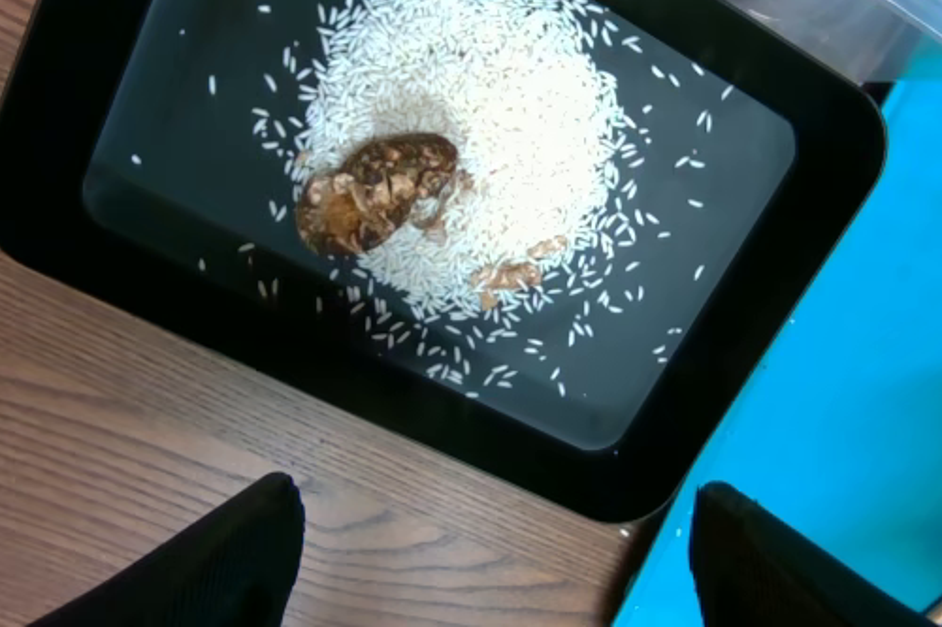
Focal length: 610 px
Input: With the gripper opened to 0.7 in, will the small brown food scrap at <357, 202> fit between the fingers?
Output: Nope
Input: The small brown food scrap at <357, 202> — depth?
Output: 9 in
